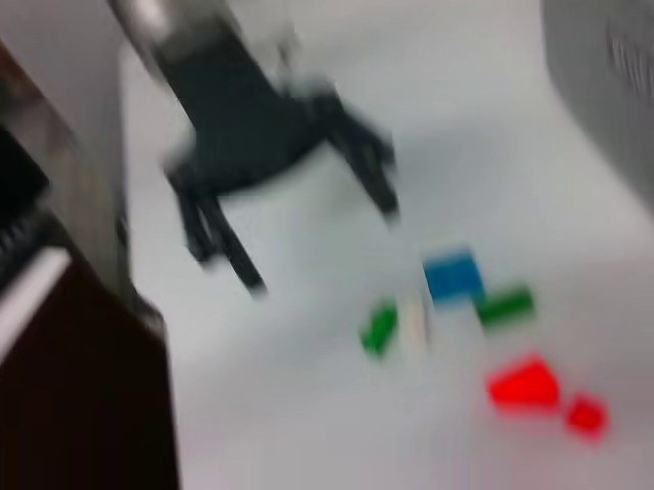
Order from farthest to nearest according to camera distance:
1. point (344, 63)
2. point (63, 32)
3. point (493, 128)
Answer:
point (63, 32) → point (344, 63) → point (493, 128)

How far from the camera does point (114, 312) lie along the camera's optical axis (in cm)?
93.4

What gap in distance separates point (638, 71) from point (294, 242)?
0.24 meters

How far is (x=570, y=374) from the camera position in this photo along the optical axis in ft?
1.06

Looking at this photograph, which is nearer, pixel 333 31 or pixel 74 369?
pixel 333 31

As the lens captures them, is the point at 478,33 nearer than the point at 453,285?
No

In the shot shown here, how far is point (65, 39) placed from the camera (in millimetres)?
793

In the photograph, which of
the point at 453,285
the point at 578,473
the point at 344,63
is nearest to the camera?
the point at 578,473

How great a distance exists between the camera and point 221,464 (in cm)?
35.5

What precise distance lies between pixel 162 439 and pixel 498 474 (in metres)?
0.86

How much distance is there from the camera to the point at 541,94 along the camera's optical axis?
46.2cm

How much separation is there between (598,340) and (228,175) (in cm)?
21.1

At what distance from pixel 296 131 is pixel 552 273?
0.17 metres

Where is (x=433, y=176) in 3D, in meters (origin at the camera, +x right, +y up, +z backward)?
(0.072, 0.052, -0.444)

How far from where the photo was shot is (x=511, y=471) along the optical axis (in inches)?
11.93

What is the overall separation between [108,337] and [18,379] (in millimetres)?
161

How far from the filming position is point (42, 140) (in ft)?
6.84

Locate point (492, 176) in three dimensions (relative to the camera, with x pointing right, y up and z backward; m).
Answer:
(0.109, 0.050, -0.426)

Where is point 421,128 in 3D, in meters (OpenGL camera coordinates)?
(0.068, 0.093, -0.480)

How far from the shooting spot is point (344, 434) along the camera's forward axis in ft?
1.12

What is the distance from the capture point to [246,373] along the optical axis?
0.39 metres

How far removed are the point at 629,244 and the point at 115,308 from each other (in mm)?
765
